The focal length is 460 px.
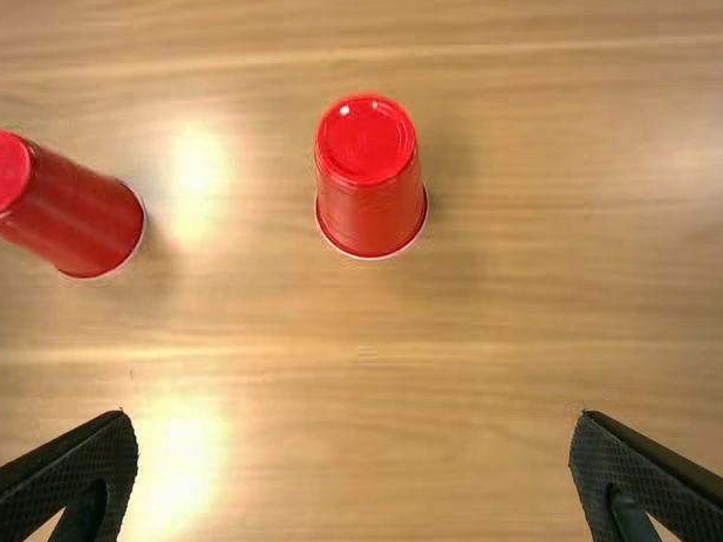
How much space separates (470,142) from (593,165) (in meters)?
0.105

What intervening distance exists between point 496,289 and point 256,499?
0.249m

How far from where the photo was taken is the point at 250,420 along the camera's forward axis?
35.6 centimetres

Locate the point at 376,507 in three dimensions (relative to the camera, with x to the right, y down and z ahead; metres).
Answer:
(0.011, 0.177, 0.338)

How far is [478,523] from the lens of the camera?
33.2 cm

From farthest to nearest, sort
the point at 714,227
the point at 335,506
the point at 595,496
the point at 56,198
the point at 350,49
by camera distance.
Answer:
the point at 350,49 > the point at 714,227 > the point at 335,506 > the point at 56,198 > the point at 595,496

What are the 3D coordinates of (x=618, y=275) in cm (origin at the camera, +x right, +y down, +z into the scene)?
(20.5, 0.4, 36.6)

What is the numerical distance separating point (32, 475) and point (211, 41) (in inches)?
17.98

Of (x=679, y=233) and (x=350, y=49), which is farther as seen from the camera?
(x=350, y=49)

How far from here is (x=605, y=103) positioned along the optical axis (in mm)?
399

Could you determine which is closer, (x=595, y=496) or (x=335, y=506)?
(x=595, y=496)

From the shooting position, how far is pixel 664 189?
1.247ft

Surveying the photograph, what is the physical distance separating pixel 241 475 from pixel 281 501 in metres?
0.036

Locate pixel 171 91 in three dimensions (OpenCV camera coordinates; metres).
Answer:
(-0.180, -0.170, 0.424)

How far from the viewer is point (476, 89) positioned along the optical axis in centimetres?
40.8

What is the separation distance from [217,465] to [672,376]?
35.6 centimetres

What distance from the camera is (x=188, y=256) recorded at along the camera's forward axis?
0.388 metres

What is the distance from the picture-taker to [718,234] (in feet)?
1.213

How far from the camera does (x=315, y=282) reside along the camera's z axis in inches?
14.85

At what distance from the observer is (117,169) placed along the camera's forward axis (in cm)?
40.9

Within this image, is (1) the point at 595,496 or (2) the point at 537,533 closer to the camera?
(1) the point at 595,496

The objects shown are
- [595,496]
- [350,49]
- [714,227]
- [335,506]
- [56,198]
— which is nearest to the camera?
[595,496]

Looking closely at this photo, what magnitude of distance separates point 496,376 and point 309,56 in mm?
329
